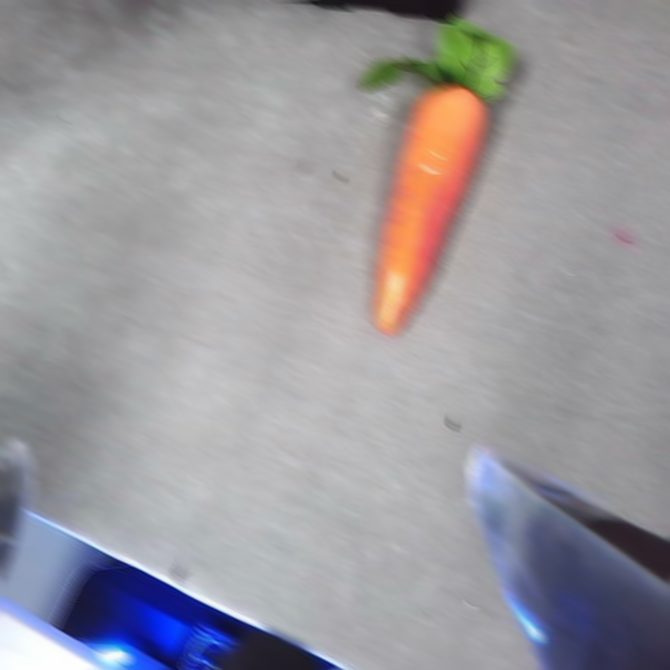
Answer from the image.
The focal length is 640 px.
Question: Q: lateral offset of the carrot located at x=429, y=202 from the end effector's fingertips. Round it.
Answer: 4 in to the right

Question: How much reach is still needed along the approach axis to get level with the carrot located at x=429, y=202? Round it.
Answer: approximately 9 in

